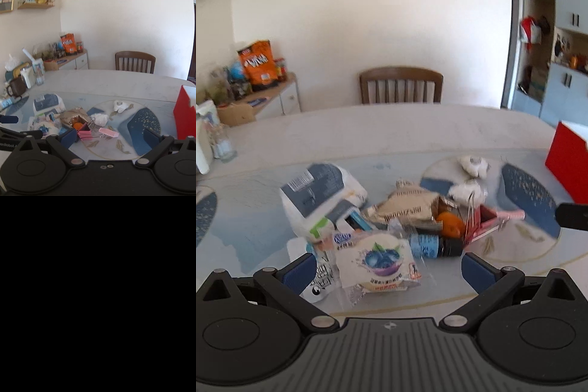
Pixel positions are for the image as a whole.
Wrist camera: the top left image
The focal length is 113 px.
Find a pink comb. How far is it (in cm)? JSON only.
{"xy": [108, 132], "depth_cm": 29.7}
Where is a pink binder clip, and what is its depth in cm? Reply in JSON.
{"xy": [85, 131], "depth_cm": 25.3}
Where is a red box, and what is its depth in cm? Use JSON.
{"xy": [188, 120], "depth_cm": 21.6}
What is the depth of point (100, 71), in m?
0.70
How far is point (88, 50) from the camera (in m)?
1.24
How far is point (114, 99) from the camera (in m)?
0.44
